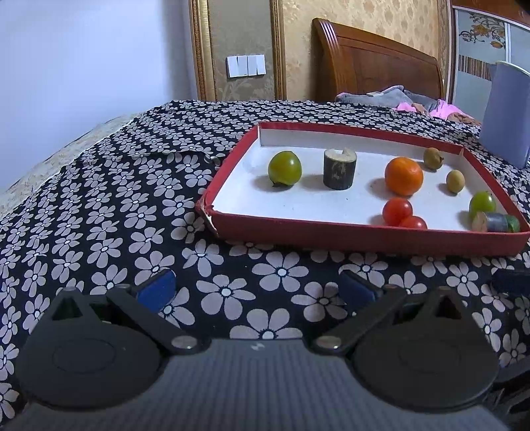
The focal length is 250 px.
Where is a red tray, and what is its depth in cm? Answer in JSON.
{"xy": [364, 233], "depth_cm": 15.7}
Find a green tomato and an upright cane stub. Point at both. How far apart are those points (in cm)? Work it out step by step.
Green tomato: at (284, 168), depth: about 23.8 cm
Upright cane stub: at (339, 168), depth: about 23.1 cm
Difference across the image: about 5.4 cm
Depth difference = 23.8 - 23.1 = 0.7 cm
Total distance = sqrt(difference across the image^2 + depth difference^2) = sqrt(5.4^2 + 0.7^2) = 5.4 cm
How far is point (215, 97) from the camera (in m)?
0.886
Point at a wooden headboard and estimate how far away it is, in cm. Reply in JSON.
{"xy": [374, 66], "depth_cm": 116.6}
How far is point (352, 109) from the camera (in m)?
0.523
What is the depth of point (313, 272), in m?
0.167
